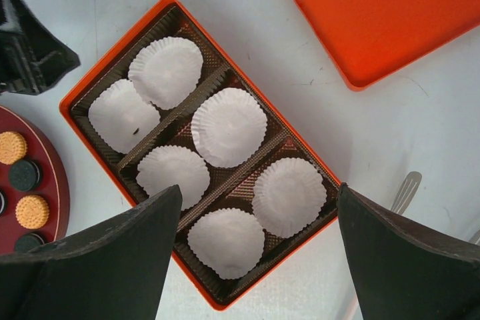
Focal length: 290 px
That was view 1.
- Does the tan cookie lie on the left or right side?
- Left
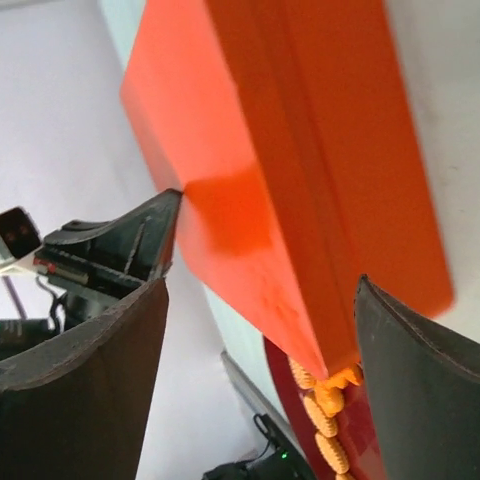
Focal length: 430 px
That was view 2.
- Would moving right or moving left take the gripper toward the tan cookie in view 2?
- Right
